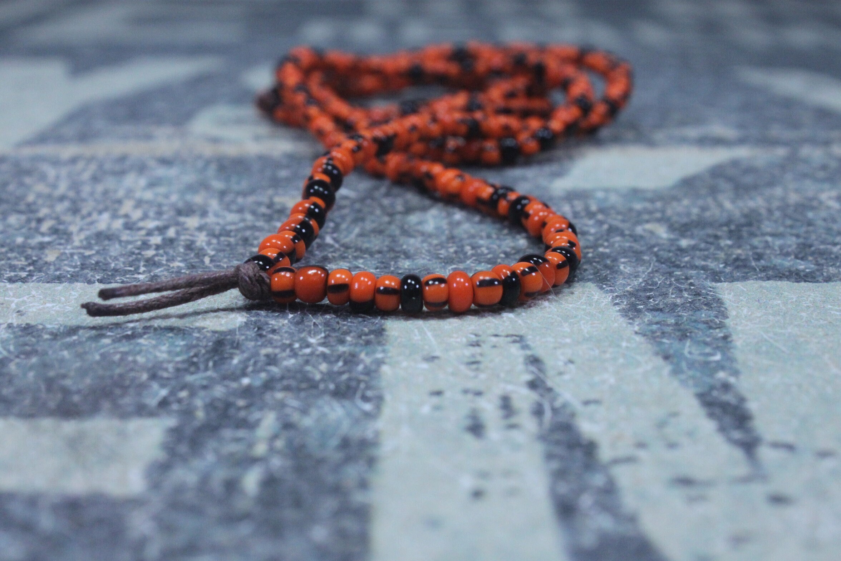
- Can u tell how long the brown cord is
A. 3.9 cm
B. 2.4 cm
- B.
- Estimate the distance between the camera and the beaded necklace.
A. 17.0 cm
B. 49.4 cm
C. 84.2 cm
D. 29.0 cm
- A.
